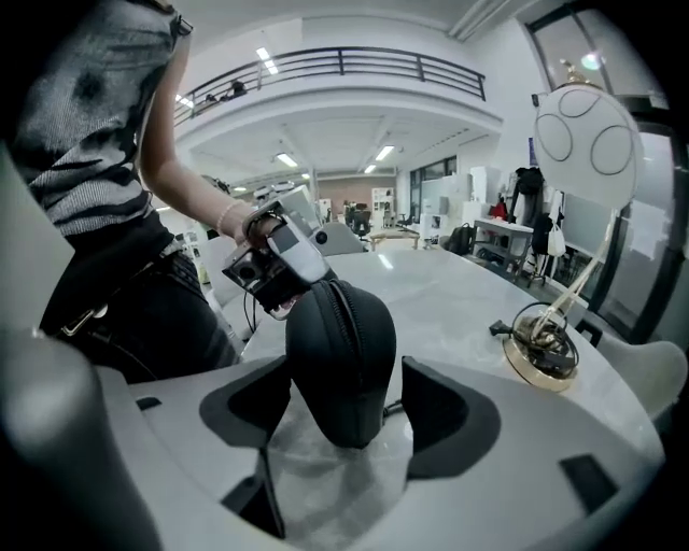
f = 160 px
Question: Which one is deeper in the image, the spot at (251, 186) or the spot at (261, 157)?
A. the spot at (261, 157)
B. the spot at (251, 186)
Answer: B. the spot at (251, 186)

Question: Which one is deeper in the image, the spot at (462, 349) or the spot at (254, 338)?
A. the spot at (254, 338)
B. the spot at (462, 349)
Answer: A. the spot at (254, 338)

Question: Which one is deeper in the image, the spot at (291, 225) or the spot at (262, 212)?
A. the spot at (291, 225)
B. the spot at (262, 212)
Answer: B. the spot at (262, 212)

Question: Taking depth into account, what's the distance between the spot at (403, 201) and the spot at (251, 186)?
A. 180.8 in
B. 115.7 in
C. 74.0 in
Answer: A. 180.8 in

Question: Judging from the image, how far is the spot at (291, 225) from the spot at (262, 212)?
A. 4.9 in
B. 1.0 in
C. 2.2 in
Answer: C. 2.2 in

